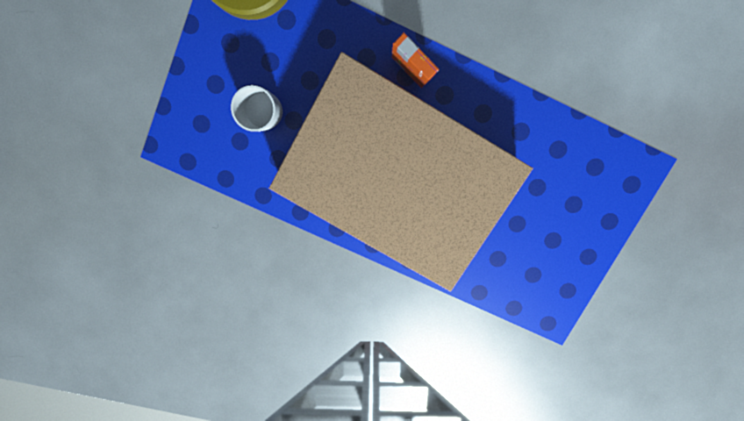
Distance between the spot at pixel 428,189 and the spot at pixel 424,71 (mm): 101
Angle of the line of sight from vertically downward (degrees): 11
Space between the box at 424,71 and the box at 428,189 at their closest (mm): 15
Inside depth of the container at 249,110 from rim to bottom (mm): 30
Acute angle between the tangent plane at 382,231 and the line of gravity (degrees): 90
